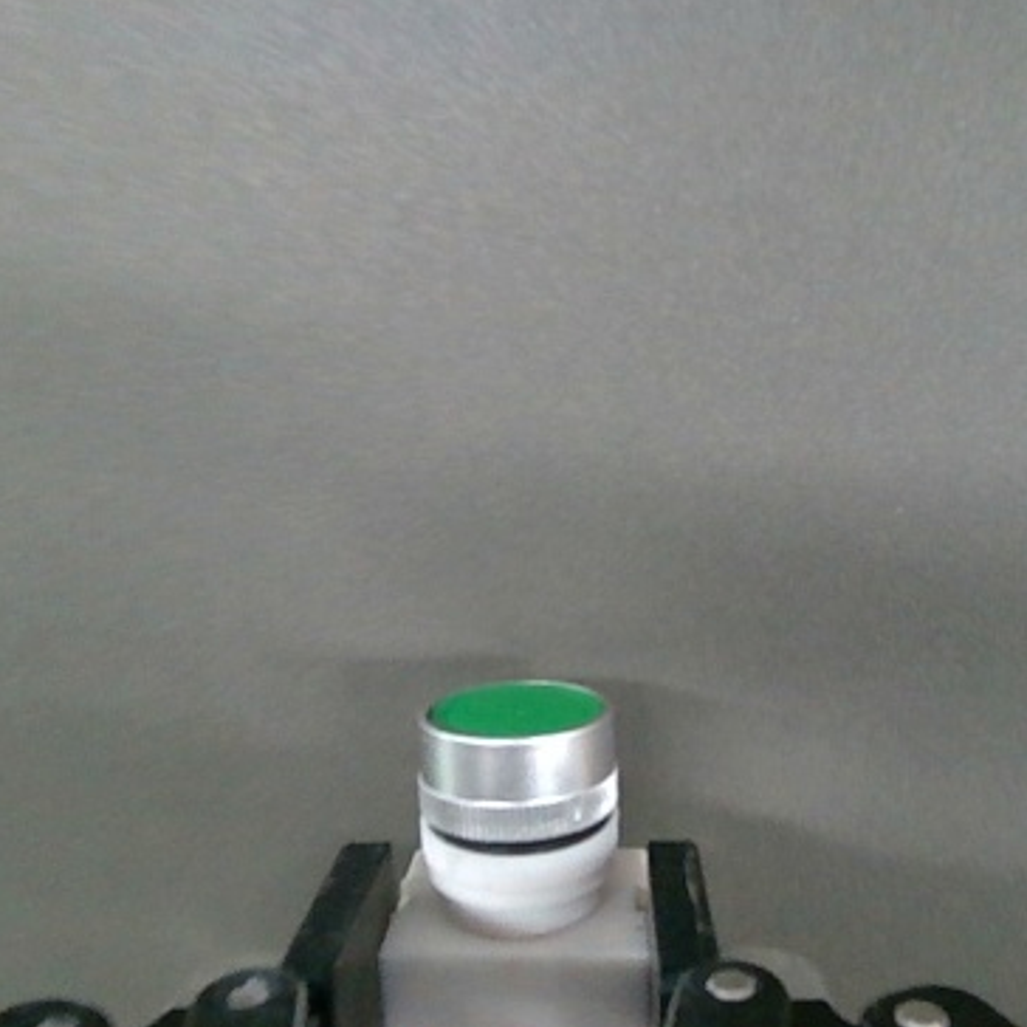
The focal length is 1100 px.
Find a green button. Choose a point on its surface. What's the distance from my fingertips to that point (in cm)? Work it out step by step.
Where the fingertips would meet: pixel (521, 953), depth ~ 16.4 cm
Green button: pixel (503, 709), depth ~ 15.0 cm
Ahead = object depth - fingertip depth = 15.0 - 16.4 = -1.4 cm
Right of the fingertips ~ -0.1 cm
Down from the fingertips ~ -3.9 cm
Distance = sqrt(ahead**2 + right**2 + down**2) = sqrt((-1.4)**2 + (-0.1)**2 + (-3.9)**2) = 4.1 cm
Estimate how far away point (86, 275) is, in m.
0.17
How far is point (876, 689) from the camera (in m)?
0.18
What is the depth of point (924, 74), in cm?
15.7
